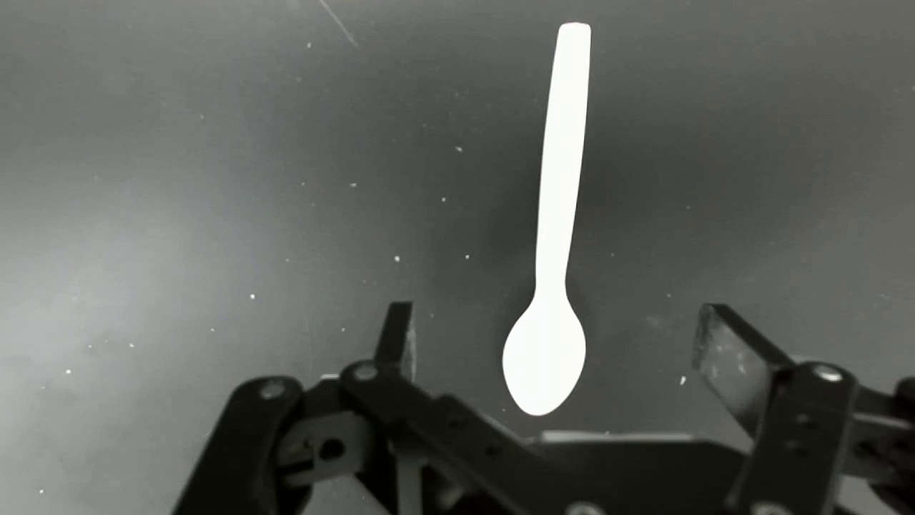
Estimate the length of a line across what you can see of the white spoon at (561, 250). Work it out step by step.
Real span ≈ 12.7 cm
Edges: (533, 415), (588, 98)
Apparent span = √((588 - 533)² + (415 - 98)²) = 322 px
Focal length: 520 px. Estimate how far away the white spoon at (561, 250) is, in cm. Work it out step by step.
Distance = focal length · real span / apparent span = 520 · 12.7 / 322 = 20.5 cm
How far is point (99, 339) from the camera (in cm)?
20.2
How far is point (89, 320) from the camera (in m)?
0.199
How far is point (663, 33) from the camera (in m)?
0.171
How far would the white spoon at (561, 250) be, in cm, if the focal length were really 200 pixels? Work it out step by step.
Distance = focal length · real span / apparent span = 200 · 12.7 / 322 = 7.9 cm
